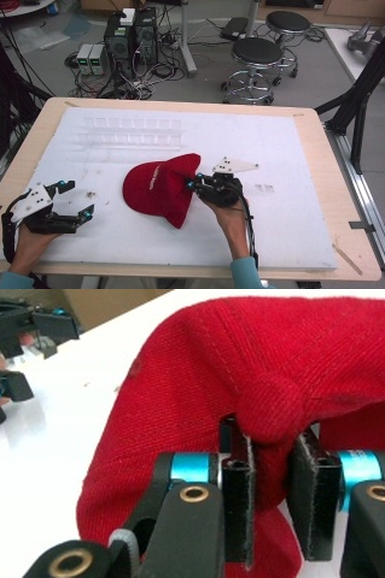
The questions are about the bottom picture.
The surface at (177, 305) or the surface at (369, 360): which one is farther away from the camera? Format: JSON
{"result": "surface at (177, 305)"}
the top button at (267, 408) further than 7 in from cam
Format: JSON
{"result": false}
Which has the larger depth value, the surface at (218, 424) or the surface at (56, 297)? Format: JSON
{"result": "surface at (56, 297)"}
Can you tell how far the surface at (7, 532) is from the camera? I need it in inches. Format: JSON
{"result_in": 10.0}
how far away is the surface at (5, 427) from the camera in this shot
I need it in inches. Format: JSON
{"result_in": 14.6}
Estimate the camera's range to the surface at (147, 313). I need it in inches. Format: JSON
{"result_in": 19.5}
